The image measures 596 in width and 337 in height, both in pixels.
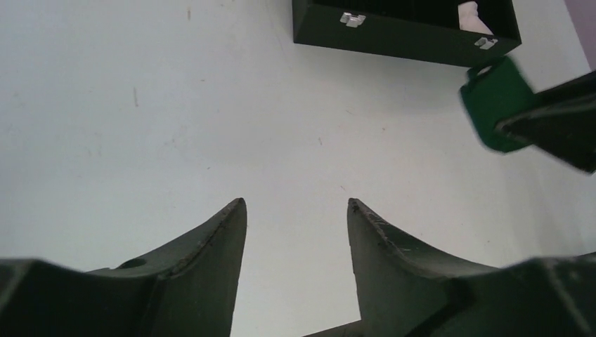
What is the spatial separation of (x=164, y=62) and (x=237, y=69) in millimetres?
91

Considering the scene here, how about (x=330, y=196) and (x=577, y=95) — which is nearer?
(x=577, y=95)

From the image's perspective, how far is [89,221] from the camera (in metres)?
0.32

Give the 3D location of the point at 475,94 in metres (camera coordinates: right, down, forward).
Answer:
(0.163, -0.070, 0.278)

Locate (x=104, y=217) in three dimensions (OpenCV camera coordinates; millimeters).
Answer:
(-214, 53, 328)

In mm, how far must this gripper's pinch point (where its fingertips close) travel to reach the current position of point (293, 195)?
242

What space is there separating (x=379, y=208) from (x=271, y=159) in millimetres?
164

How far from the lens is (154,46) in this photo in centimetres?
38.6

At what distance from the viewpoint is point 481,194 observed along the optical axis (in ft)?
1.55

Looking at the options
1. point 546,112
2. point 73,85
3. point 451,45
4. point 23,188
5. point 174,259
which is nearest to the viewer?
point 174,259

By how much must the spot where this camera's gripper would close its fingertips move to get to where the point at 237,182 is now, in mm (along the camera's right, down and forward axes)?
(-75, -2, 226)

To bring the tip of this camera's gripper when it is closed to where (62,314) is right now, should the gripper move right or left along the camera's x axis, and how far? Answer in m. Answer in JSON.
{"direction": "left", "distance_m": 0.029}

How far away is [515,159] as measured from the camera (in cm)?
50.9

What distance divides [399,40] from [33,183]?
49.4 cm

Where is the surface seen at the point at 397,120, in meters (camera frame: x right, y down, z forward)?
(0.150, -0.076, 0.461)

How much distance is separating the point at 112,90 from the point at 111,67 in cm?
3.0

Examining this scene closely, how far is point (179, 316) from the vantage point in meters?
0.07

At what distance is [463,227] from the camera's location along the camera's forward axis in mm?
450

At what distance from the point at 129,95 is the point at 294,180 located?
227 millimetres

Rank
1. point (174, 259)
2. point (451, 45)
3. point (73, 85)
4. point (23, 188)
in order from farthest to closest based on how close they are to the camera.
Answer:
point (451, 45), point (73, 85), point (23, 188), point (174, 259)

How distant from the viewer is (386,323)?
0.08 metres

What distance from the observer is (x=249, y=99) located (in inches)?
15.90

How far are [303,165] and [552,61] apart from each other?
1.882 feet

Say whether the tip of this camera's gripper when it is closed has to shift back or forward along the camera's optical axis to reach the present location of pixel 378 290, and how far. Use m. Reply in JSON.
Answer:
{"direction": "back", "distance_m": 0.057}

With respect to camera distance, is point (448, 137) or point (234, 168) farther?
point (448, 137)

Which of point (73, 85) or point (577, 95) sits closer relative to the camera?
point (577, 95)

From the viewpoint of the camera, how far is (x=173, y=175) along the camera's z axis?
1.170 feet
